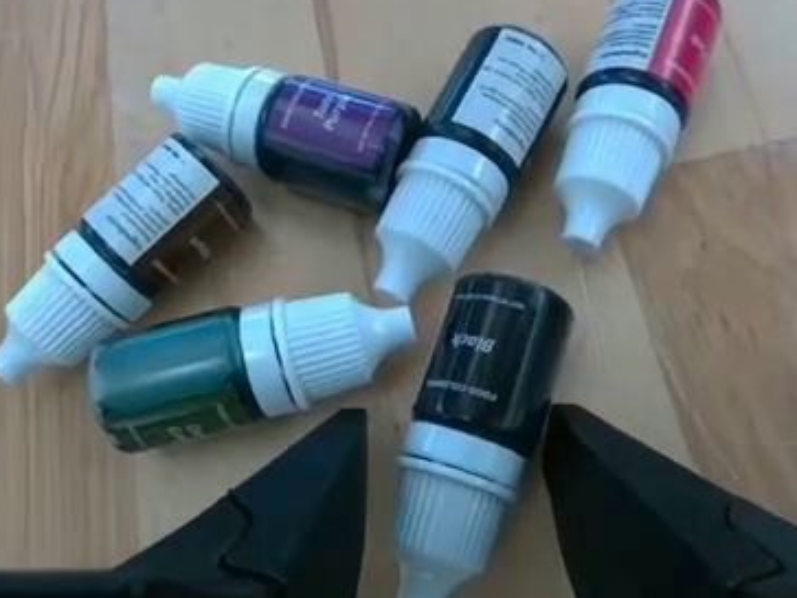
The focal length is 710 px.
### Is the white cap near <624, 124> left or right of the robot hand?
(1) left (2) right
2

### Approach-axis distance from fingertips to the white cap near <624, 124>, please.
1.5 centimetres.

